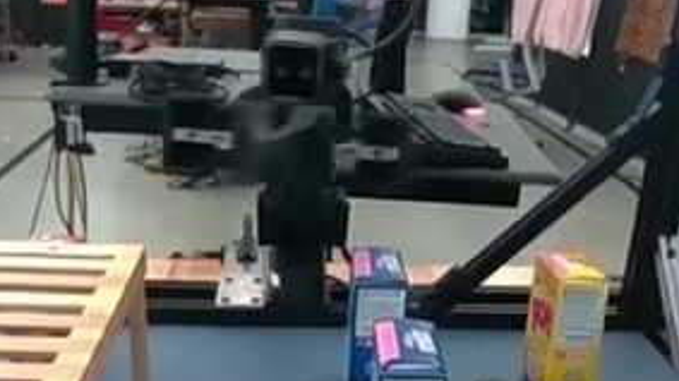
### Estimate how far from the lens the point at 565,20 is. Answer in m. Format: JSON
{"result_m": 5.0}

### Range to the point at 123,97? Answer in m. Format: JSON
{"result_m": 1.2}

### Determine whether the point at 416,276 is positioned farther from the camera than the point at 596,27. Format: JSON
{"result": false}

